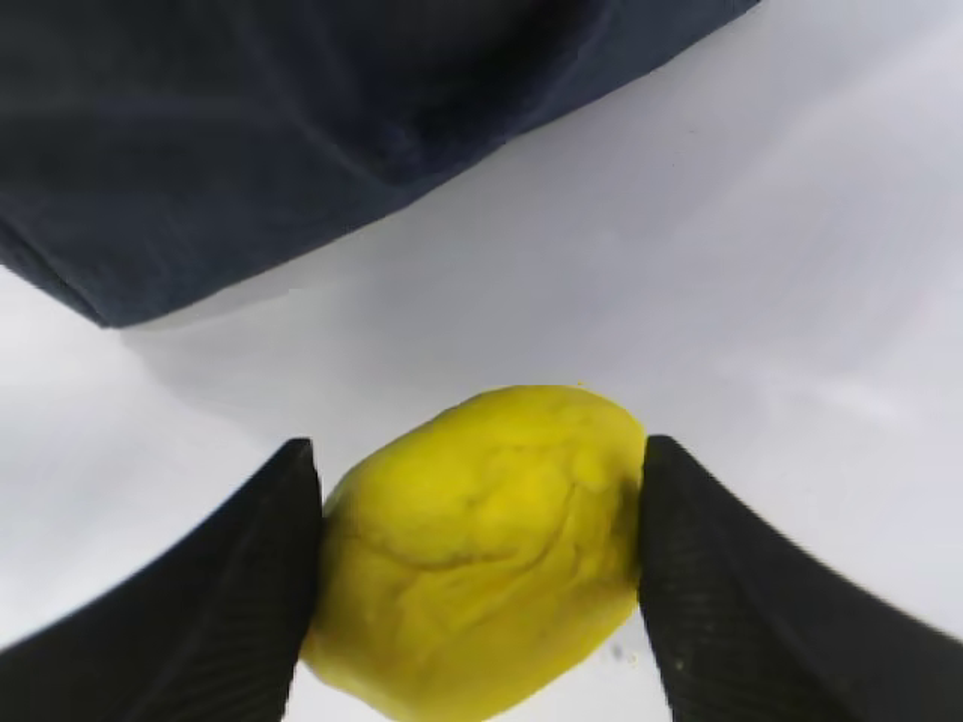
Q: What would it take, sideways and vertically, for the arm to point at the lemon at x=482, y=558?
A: 0.0 cm to the right / 0.1 cm down
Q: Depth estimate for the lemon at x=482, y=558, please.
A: 10.8 cm
